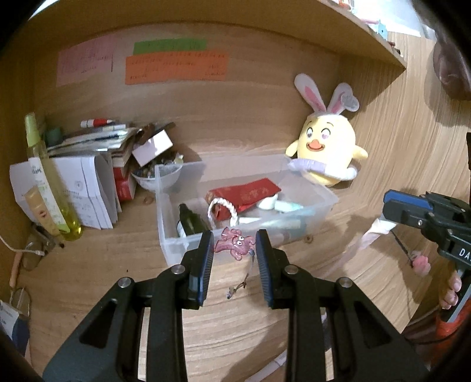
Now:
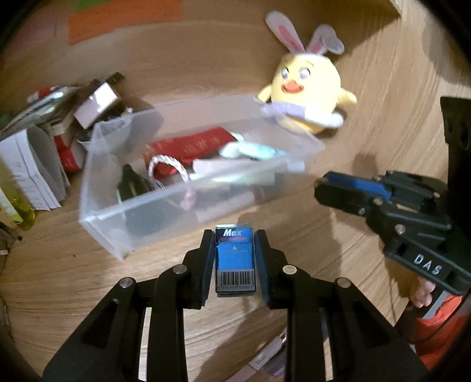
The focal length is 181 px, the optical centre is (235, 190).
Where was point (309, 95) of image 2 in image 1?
[329, 152]
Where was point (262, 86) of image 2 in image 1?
[290, 142]
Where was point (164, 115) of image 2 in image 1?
[213, 167]
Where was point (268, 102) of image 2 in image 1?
[295, 158]
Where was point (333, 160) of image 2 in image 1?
[347, 207]
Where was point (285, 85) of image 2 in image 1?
[309, 143]
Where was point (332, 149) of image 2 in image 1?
[347, 198]
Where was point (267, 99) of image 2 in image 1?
[294, 155]
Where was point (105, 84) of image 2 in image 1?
[163, 131]
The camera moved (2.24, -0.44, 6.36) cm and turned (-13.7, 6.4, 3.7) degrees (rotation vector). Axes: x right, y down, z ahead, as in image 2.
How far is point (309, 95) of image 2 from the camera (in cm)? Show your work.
In image 1: (329, 152)
Lens distortion: too large to triangulate
Depth: about 26.9 cm
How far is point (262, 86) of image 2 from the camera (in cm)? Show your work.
In image 1: (290, 142)
Lens distortion: too large to triangulate
Depth: about 37.2 cm
